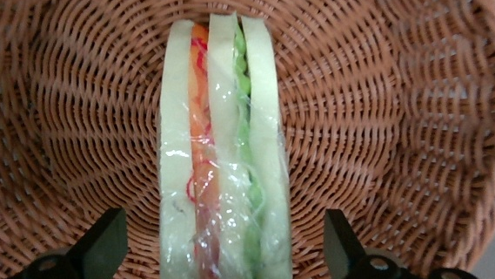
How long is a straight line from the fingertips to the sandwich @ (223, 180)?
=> 3.9 cm
